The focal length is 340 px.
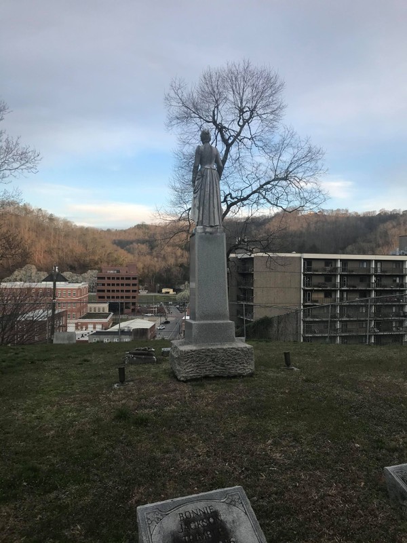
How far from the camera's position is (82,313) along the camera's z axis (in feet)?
107

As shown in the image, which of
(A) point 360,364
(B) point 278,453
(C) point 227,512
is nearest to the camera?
(C) point 227,512

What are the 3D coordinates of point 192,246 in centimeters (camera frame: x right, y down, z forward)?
(-24, -53, 735)

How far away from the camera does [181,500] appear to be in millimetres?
2418

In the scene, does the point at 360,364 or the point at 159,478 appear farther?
the point at 360,364

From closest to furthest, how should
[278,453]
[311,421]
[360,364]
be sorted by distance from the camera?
[278,453], [311,421], [360,364]

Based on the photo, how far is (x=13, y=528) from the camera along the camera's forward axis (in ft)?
8.81

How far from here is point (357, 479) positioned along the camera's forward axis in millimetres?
3258

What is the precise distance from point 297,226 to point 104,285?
130 ft

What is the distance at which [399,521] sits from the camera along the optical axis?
2.75 meters

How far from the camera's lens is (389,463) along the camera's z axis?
3.48 meters

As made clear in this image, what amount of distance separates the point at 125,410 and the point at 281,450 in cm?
215

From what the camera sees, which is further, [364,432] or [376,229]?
[376,229]

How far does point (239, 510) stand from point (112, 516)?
1144mm

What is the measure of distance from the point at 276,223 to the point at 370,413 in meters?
15.7

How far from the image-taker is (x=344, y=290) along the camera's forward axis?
124ft

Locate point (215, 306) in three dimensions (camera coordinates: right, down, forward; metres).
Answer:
(0.24, 0.70, 6.84)

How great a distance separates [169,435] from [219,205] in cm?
469

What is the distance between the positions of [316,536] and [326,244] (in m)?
49.2

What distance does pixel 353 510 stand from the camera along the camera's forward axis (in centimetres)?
288

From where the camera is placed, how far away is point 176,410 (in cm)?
484

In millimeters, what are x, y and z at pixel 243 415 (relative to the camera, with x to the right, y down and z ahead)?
(543, 1964, 4668)
